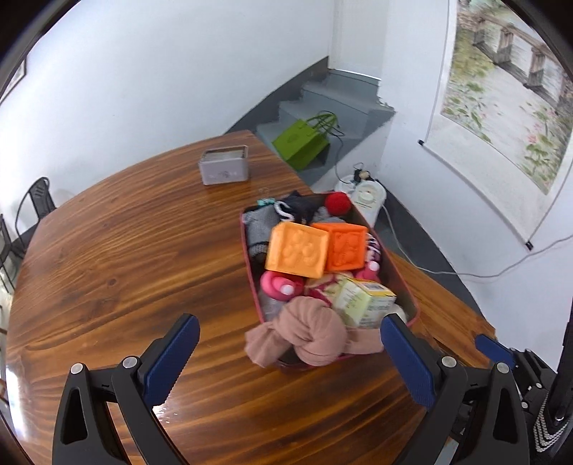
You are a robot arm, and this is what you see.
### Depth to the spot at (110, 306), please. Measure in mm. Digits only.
272

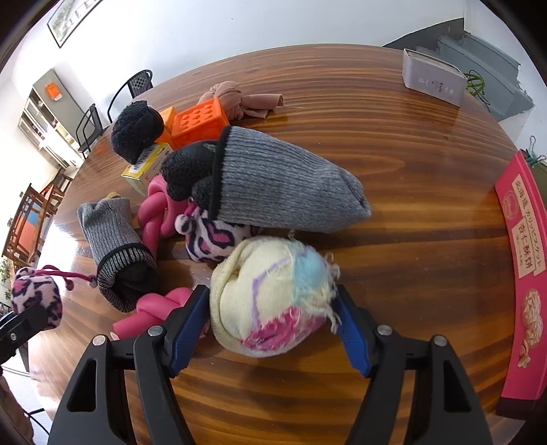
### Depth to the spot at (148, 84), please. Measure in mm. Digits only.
1225

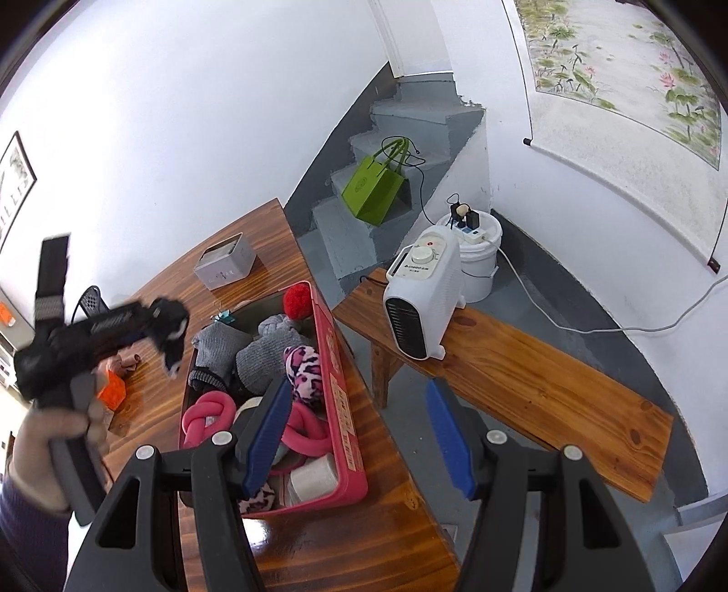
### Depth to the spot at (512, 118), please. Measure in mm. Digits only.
746

